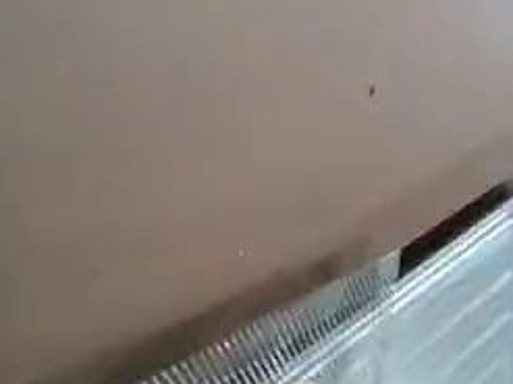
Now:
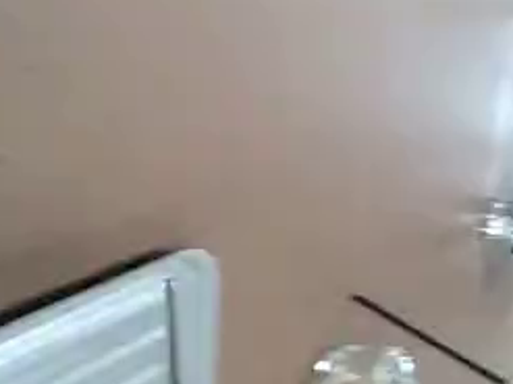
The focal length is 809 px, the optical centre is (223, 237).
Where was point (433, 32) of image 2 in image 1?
out of view
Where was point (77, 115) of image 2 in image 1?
[444, 32]
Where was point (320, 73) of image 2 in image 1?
out of view
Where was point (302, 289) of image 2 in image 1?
out of view
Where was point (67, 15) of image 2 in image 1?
out of view
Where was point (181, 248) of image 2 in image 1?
out of view
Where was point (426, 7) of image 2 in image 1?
out of view
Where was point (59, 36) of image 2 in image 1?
out of view
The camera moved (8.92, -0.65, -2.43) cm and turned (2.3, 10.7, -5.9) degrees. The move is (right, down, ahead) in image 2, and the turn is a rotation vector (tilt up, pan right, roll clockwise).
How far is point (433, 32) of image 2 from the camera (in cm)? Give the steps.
Same point in image 1: out of view, so can't triangulate
Estimated depth ≈ 63.9 cm
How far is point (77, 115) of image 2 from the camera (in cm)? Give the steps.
Same point in image 1: (444, 32)
Lens distortion: small
With the camera's turn undone = (444, 32) rotated by (-2.3, -10.7, 5.9) degrees = (304, 88)
Shift in x = 304 − 77 = 227 px
Pixels from centre = 304 − 223 = 81 px
Depth = (focal length × move right − pixels from centre × move ahead) ÷ shift = (809 × 8.92 − 81 × (-2.43)) ÷ 227 = (7216.28 − (-196.83)) ÷ 227 = 7413.11 ÷ 227 = 32.7 cm
